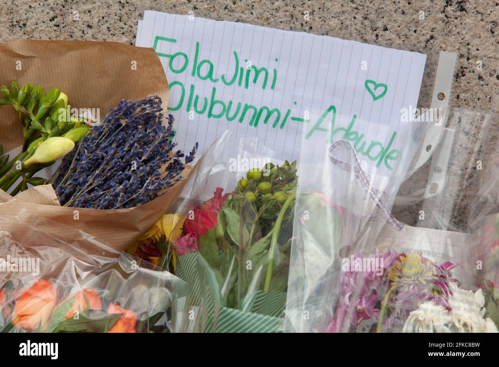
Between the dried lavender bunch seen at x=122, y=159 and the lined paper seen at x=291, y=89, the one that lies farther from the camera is the lined paper.
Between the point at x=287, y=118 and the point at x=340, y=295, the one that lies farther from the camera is the point at x=287, y=118.
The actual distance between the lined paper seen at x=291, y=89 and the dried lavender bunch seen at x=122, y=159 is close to 0.213 m.
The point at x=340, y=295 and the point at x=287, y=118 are 0.254 m apart.
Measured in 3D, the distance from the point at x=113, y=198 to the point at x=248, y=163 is 0.129 m.
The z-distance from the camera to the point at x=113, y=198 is 0.546 m.
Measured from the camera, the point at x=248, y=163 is 0.567 m away.
